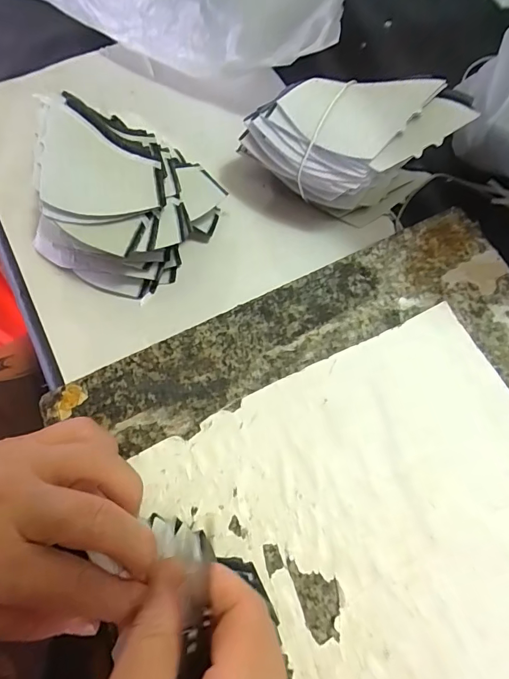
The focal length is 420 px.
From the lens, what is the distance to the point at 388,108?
0.806 ft

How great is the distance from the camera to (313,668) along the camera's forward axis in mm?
206

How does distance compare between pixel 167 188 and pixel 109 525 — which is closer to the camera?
pixel 109 525

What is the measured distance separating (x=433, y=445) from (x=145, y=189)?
222mm

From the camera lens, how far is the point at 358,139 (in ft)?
0.810

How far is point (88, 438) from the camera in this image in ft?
0.700

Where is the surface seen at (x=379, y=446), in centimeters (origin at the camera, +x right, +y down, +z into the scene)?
(7.1, 6.0, 23.8)

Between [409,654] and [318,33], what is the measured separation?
0.372m

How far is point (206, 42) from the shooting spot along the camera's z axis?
1.054 feet

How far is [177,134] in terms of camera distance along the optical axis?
1.236 feet

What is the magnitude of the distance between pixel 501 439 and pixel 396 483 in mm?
65

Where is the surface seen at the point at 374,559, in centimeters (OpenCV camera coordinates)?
(6.2, 11.4, 22.0)

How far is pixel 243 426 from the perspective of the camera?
244 millimetres

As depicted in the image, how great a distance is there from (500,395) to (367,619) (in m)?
0.142

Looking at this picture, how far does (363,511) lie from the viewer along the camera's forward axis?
0.228m

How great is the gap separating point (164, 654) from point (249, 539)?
0.244 ft

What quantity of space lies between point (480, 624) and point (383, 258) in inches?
8.13

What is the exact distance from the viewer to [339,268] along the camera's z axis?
0.900 feet

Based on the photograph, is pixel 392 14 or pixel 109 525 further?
pixel 392 14

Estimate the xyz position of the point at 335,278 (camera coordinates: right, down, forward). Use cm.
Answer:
(5.2, -3.9, 27.3)

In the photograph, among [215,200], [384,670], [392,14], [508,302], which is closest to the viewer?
[384,670]

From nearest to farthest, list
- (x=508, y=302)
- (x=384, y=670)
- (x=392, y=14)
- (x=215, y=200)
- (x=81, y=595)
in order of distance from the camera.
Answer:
1. (x=81, y=595)
2. (x=384, y=670)
3. (x=508, y=302)
4. (x=215, y=200)
5. (x=392, y=14)

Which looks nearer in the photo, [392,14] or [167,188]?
[167,188]
